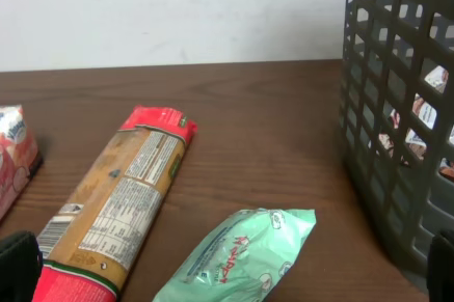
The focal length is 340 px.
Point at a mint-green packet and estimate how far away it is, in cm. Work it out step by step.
Pixel: (239, 262)
Edges: (201, 242), (265, 295)
Size in the image = sqrt((265 - 201)^2 + (295 - 242)^2) = 83 px
Actual size: about 5.5 cm
Depth = focal length * actual size / size in the image = 340 * 5.5 / 83 = 22.5 cm
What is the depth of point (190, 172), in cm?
37.2
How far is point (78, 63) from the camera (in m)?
0.622
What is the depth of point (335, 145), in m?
0.396
